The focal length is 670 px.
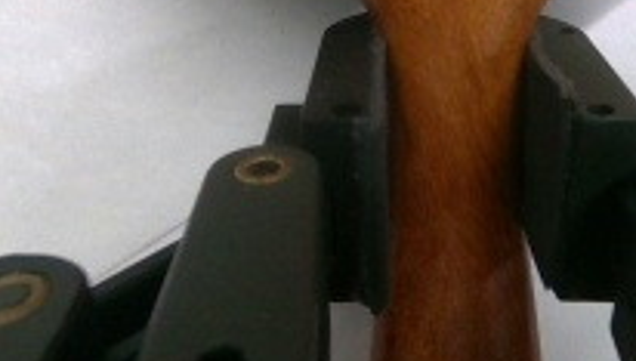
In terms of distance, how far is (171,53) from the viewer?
11.2cm

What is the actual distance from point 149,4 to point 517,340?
77 millimetres

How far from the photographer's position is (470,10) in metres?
0.09

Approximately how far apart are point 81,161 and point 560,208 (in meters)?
0.07

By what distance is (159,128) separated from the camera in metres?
0.11

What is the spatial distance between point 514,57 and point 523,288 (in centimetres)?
3.2

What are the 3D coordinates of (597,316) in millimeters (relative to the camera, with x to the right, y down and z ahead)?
(48, 23, 112)

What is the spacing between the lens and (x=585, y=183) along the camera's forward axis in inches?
3.04

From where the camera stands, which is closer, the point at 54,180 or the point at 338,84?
the point at 338,84

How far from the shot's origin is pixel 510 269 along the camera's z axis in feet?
0.30

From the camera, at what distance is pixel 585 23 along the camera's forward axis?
4.41 inches

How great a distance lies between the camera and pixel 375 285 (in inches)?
3.39

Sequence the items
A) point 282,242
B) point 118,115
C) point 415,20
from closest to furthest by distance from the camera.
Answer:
1. point 282,242
2. point 415,20
3. point 118,115

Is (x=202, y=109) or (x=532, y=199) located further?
(x=202, y=109)

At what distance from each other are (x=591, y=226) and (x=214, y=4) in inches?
2.73

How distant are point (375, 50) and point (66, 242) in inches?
2.33

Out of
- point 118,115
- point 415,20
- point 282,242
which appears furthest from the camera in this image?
point 118,115

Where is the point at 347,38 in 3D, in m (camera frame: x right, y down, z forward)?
(0.005, -0.021, 0.098)

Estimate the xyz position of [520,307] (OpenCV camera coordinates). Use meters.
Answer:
(0.028, 0.017, 0.090)

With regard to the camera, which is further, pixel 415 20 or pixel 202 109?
pixel 202 109

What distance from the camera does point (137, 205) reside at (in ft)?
0.37

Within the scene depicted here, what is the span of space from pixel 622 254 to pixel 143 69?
0.08 metres

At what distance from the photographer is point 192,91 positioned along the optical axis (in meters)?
0.11
